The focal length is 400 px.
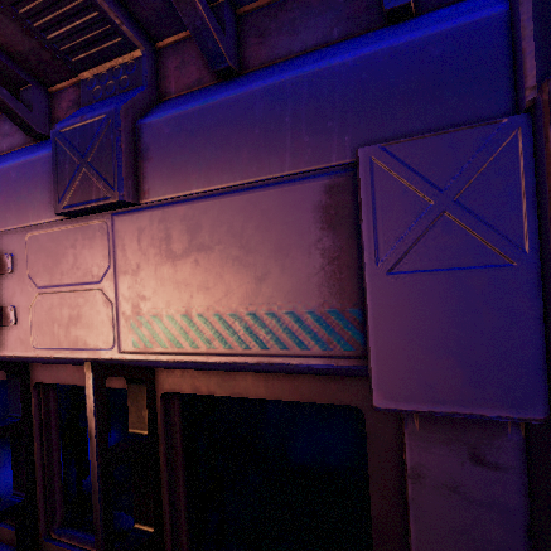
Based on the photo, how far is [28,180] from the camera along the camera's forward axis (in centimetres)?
198

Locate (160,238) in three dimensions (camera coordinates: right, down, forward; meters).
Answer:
(-0.47, -0.15, 1.65)

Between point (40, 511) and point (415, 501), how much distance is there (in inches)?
104

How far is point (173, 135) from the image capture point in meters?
1.60

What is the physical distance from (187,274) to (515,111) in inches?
46.6

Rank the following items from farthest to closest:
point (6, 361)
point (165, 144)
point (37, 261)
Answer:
1. point (6, 361)
2. point (37, 261)
3. point (165, 144)

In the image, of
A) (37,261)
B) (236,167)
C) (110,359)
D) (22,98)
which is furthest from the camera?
(22,98)

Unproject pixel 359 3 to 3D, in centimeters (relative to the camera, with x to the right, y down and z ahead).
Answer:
(30, -96, 147)

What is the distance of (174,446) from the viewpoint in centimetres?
239

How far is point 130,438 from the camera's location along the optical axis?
2279 mm

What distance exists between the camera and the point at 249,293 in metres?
1.47

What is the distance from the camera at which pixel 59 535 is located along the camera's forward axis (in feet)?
9.20

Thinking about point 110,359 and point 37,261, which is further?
point 37,261

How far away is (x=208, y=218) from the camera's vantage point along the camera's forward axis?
1.55 metres

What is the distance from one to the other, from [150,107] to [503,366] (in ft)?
5.47

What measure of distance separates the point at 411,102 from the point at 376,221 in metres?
0.39

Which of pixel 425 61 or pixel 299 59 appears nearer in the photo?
pixel 425 61

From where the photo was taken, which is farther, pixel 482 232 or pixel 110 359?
pixel 110 359

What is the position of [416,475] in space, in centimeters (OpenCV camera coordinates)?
(57, 81, 161)

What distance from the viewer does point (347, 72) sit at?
51.8 inches

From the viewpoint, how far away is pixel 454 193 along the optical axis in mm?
1070

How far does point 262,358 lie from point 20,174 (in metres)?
1.57

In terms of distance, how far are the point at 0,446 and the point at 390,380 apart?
3.56 meters
